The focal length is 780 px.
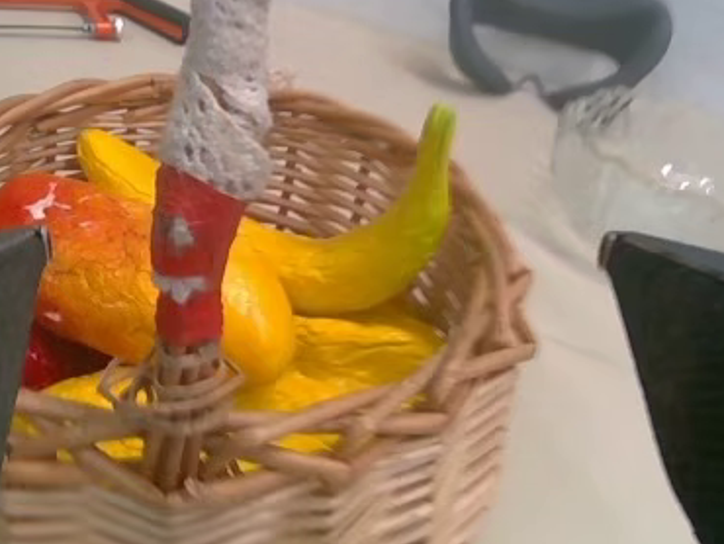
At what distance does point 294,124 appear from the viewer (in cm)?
32.4

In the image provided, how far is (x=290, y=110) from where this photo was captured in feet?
1.058

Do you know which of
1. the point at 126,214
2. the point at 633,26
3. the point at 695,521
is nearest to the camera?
the point at 695,521

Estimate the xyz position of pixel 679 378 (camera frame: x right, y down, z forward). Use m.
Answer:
(0.034, 0.011, 0.088)

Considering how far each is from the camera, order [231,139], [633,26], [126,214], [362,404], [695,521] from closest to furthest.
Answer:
1. [695,521]
2. [231,139]
3. [362,404]
4. [126,214]
5. [633,26]

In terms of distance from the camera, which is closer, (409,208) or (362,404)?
(362,404)

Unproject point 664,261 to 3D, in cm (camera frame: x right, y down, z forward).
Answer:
(3.4, -0.1, 9.2)

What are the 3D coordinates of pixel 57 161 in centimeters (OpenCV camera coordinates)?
(-12.3, -4.5, 29.9)

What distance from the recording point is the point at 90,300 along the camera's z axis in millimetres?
231

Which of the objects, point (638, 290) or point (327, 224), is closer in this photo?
point (638, 290)

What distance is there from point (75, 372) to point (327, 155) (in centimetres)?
14.0

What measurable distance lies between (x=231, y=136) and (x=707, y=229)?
375 mm

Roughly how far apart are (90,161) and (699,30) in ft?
1.907

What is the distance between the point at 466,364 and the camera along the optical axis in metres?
0.191

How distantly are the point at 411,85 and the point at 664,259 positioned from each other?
58.3cm

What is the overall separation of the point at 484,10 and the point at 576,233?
279 millimetres

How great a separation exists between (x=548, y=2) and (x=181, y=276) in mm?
613

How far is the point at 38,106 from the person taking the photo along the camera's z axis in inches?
11.14

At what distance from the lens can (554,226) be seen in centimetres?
48.3

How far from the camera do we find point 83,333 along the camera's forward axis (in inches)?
9.28

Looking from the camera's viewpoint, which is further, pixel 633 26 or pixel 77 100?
pixel 633 26

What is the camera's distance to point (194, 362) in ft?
0.451

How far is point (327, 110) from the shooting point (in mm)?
317
